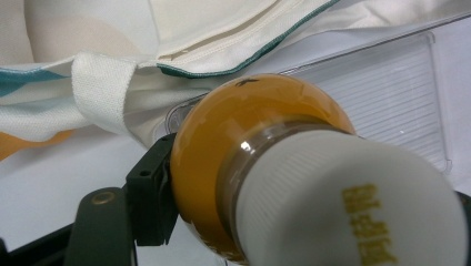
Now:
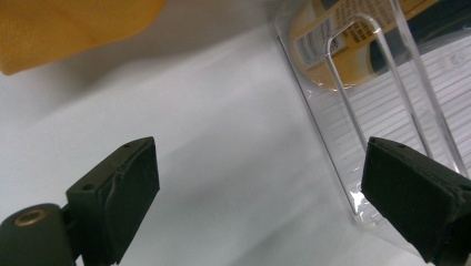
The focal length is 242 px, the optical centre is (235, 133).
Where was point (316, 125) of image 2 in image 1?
hidden
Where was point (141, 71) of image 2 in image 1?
[74, 146]
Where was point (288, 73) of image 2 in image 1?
hidden
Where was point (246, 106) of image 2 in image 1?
hidden
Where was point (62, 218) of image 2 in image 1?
on the gripper
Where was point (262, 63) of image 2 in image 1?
hidden
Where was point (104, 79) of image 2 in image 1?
[47, 151]
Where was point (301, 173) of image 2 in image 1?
hidden
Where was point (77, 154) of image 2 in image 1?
[27, 199]
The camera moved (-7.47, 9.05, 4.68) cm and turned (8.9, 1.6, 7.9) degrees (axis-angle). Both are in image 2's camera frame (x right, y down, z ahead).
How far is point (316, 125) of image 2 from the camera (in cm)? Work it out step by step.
Match in image 1: hidden, so can't triangulate
Depth by eye ≈ 15.5 cm
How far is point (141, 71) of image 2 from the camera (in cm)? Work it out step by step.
Match in image 1: (74, 146)
Lens distortion: small
Without the rotation = (74, 146) rotated by (-8.9, -1.6, -7.9) degrees = (65, 209)
Parallax in y = 209 - 71 = 138 px
Pixels from centre = 209 - 133 = 76 px
Depth = (focal length * move down - pixels from centre * move ahead) / parallax = (242 * 9.05 - 76 * 4.68) / 138 = (2190.1 - 355.68) / 138 = 1834.42 / 138 = 13.3 cm
